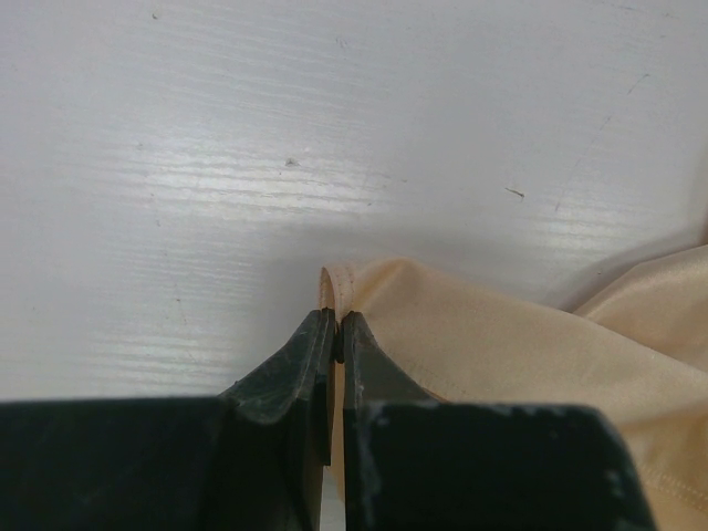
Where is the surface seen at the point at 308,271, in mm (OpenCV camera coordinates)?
(-19, 1, 166)

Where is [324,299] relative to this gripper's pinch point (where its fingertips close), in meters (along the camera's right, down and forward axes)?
(-0.008, -0.005, 0.016)

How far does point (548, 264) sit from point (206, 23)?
161 mm

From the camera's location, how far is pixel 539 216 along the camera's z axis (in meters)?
0.18

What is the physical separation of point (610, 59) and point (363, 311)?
5.63 inches

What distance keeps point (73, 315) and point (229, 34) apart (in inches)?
4.63

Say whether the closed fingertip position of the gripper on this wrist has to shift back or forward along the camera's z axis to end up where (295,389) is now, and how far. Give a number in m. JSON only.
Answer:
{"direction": "back", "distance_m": 0.071}

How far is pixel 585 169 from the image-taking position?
17.7 centimetres

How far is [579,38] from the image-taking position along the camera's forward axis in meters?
0.17

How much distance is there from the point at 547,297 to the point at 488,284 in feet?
0.09

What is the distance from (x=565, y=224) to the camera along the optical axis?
17.7cm

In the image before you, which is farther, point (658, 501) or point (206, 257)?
point (658, 501)

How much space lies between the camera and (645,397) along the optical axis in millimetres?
181

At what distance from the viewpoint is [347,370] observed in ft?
0.30

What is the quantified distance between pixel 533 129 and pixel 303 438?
6.20 inches

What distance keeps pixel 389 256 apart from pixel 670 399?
0.14m

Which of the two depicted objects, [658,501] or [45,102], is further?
[658,501]

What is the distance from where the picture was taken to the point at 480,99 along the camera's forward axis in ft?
0.56

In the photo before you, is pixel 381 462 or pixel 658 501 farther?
pixel 658 501

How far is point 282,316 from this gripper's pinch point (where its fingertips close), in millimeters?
30

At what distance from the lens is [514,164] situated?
0.567 feet

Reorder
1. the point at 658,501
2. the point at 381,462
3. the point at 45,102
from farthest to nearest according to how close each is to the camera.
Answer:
1. the point at 658,501
2. the point at 45,102
3. the point at 381,462

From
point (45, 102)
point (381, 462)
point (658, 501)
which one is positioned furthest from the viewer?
point (658, 501)

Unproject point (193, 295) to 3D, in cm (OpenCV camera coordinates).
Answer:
(-6.2, 1.0, 16.2)

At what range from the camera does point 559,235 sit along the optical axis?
17.7 cm

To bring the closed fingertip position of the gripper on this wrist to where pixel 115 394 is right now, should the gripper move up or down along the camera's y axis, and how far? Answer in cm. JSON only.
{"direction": "down", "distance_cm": 3.1}

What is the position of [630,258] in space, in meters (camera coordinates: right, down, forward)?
(0.115, -0.005, 0.182)
